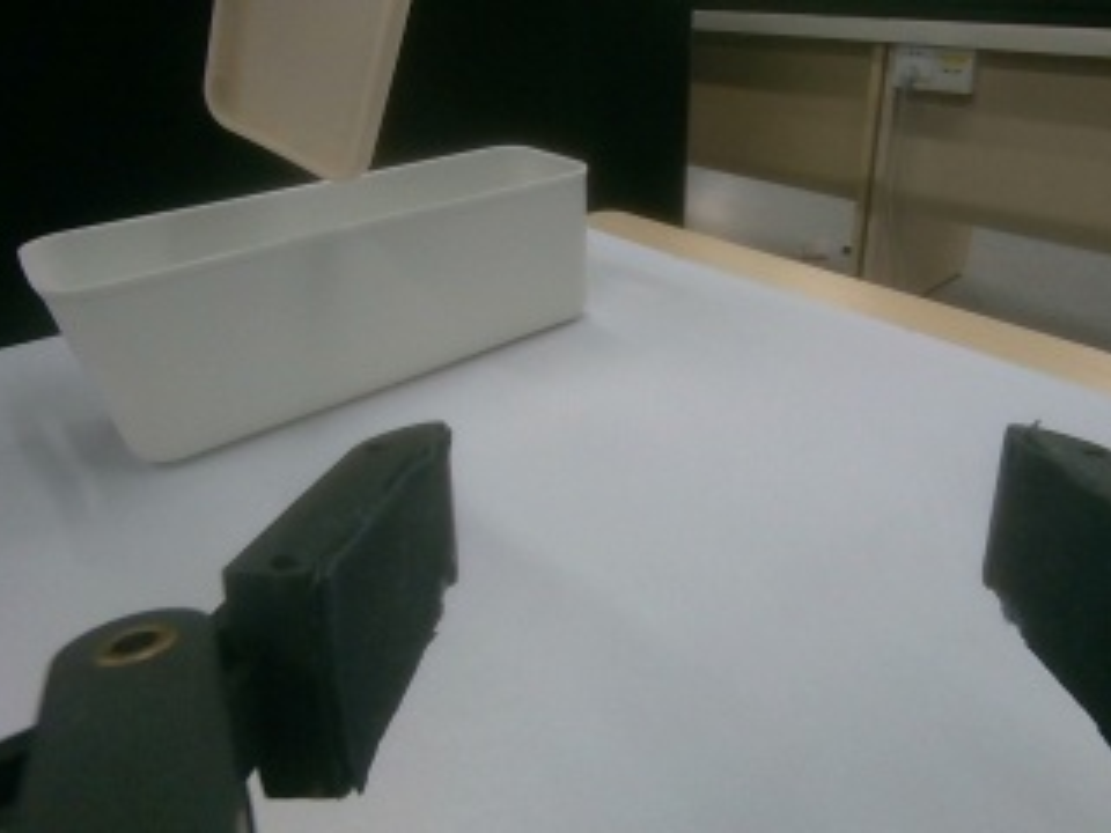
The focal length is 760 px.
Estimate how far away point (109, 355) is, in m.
0.32
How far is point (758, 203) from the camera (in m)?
2.49
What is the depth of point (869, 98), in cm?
172.5
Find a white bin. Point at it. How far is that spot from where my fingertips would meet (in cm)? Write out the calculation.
Where the fingertips would meet: pixel (711, 460), depth ≈ 11.2 cm
White bin: pixel (244, 307), depth ≈ 34.4 cm
Forward = object depth − fingertip depth = 34.4 − 11.2 = 23.2 cm
Right of the fingertips ≈ -19.5 cm
Down from the fingertips ≈ -5.6 cm
Distance = √(forward² + right² + down²) = √(23.2² + (-19.5)² + (-5.6)²) = 30.8 cm
